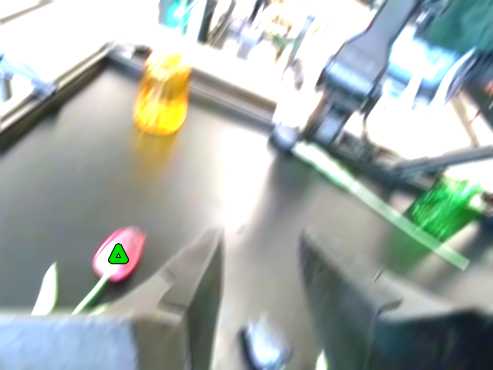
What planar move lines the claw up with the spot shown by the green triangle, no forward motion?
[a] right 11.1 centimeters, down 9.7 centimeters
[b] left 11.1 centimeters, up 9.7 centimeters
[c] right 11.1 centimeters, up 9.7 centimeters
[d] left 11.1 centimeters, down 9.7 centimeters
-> [d]
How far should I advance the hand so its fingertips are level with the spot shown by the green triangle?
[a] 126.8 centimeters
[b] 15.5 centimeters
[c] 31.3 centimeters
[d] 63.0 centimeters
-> [b]
